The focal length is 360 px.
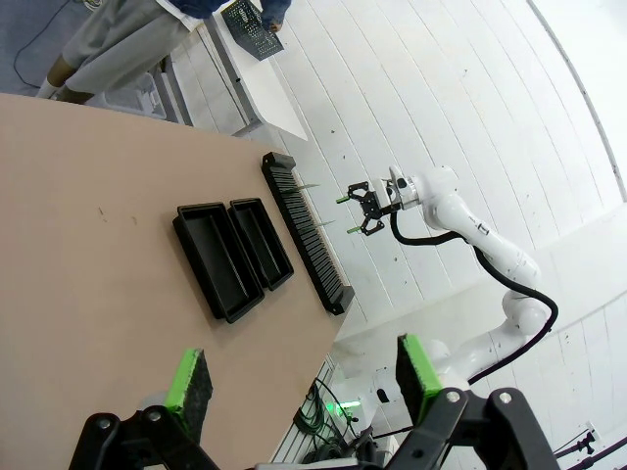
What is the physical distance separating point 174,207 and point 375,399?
0.836 m

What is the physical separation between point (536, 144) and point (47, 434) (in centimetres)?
229.9

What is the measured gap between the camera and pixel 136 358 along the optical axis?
0.352 m

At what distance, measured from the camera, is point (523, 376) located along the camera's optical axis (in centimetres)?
191.5

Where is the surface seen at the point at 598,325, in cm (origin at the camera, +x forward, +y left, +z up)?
(172.3, -186.0, -56.1)

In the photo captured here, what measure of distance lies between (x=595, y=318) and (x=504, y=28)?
192.8 centimetres

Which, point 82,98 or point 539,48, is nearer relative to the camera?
point 82,98

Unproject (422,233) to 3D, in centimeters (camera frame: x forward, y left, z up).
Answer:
(202.5, -65.1, 3.5)

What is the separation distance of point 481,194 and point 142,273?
6.287 feet

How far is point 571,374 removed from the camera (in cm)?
181.0

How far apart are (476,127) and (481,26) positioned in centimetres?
68.1

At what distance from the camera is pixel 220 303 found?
20.05 inches

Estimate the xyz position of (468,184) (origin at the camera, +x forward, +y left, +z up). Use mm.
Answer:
(1900, -903, 317)

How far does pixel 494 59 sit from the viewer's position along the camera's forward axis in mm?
1756

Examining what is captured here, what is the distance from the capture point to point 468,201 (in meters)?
1.909

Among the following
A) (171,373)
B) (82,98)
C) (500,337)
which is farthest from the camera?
(82,98)

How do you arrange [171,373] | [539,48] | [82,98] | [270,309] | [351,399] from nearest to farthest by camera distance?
[171,373], [270,309], [351,399], [82,98], [539,48]

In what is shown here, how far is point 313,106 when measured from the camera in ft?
6.923

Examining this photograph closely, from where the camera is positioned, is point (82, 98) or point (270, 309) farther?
point (82, 98)

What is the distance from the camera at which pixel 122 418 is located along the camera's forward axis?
297 mm

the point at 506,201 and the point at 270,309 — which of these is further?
the point at 506,201

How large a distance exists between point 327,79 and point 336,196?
74.2 cm

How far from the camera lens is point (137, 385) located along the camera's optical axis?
1.103 feet
